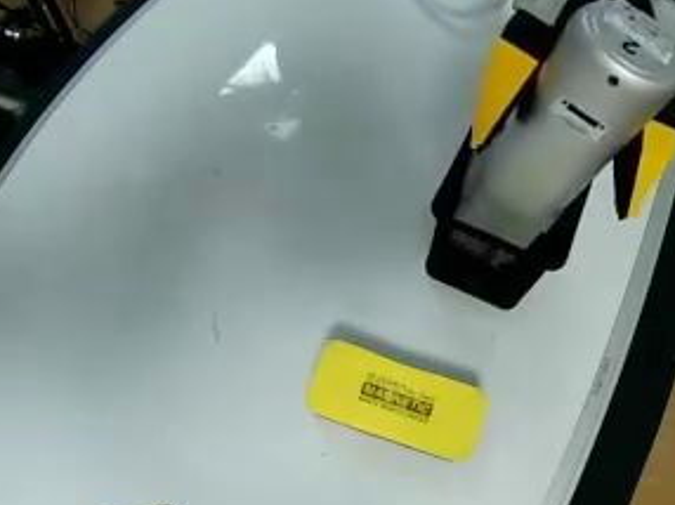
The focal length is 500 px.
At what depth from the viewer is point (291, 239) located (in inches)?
14.66

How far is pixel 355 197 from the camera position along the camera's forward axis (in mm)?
382

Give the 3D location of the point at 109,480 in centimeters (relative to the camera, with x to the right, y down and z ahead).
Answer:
(-17.8, 15.6, 31.4)

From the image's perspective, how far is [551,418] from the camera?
12.02 inches

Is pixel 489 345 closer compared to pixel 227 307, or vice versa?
pixel 489 345

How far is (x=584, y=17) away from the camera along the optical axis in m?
0.151

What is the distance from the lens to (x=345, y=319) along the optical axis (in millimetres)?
345

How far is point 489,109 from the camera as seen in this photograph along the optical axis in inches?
7.56

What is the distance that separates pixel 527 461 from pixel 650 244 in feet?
0.676

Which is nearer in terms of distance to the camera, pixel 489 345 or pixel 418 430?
pixel 418 430

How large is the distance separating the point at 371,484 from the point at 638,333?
230 millimetres

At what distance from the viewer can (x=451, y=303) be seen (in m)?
0.344

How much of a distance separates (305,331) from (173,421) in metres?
0.117

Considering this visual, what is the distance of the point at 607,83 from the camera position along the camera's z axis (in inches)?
5.85

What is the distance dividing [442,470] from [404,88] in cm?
31.3

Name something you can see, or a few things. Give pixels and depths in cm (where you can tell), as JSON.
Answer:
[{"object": "eraser", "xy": [395, 399], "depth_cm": 29.5}, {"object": "holder", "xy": [489, 258]}, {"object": "probe", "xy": [595, 81], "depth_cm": 15.2}]

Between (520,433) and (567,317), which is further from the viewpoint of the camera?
(567,317)

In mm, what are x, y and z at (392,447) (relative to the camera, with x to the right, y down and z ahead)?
(33, 128, 309)
